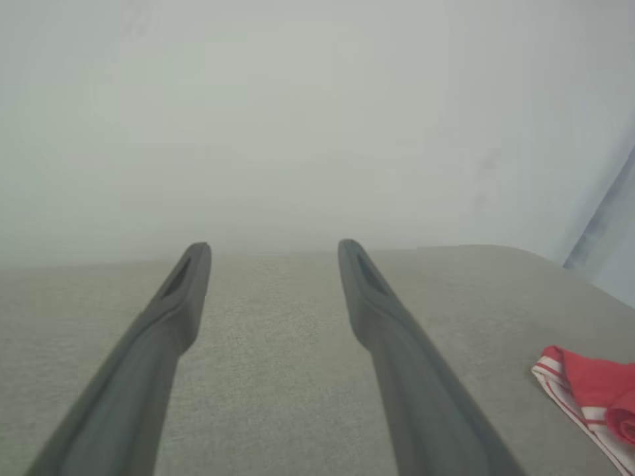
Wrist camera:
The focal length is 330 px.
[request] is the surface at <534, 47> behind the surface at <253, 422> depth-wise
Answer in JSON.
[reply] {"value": true}
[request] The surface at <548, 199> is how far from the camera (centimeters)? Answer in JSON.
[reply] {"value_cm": 90.1}
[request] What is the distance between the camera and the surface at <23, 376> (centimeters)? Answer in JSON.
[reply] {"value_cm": 21.0}
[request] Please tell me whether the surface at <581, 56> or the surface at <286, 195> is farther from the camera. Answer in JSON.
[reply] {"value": "surface at <581, 56>"}
